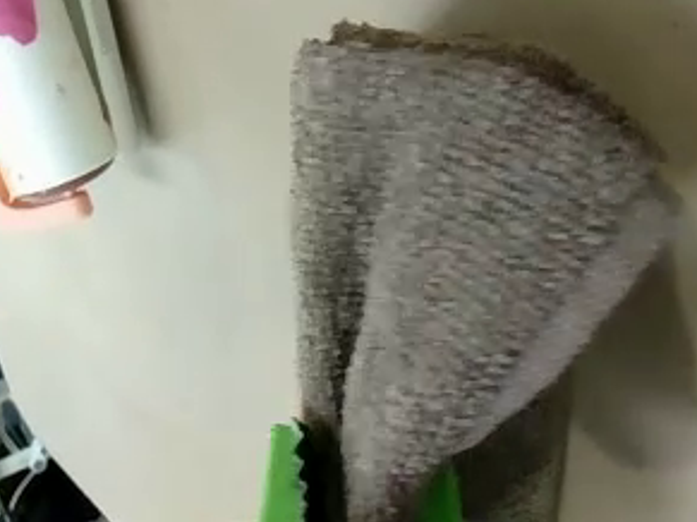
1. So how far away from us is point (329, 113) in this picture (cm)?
About 13.8 centimeters
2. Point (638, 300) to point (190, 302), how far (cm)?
About 21.6 centimeters
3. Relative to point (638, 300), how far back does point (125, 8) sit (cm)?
About 12.6 centimeters
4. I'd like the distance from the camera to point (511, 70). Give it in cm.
About 12.3 centimeters
